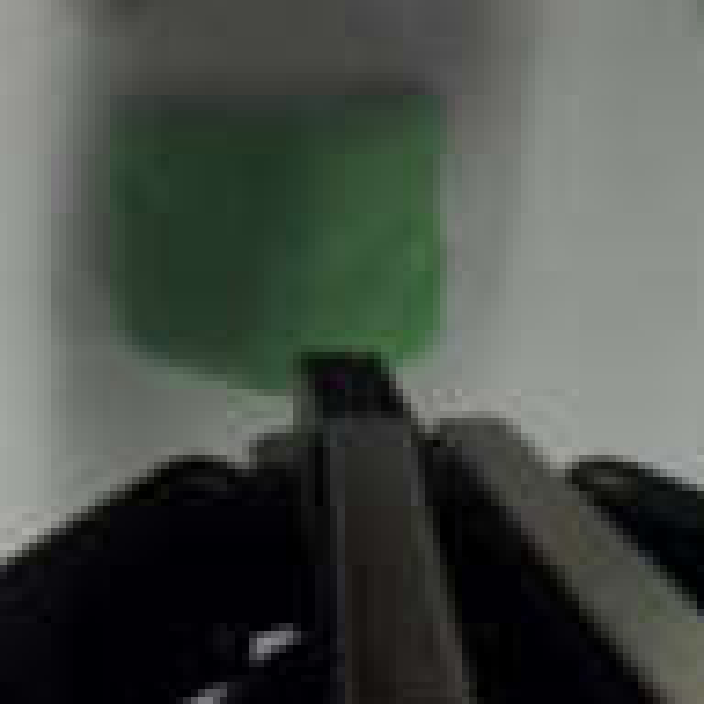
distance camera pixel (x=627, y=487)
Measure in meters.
The camera is 0.116 meters from pixel (x=627, y=487).
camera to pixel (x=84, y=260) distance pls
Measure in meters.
Roughly 0.267 meters.
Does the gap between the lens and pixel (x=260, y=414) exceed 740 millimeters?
No
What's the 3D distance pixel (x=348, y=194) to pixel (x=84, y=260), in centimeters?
It's about 8.7 centimeters.
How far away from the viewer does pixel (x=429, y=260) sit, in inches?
10.8 inches.
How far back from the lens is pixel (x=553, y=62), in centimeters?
I'd say 27.8 centimeters.
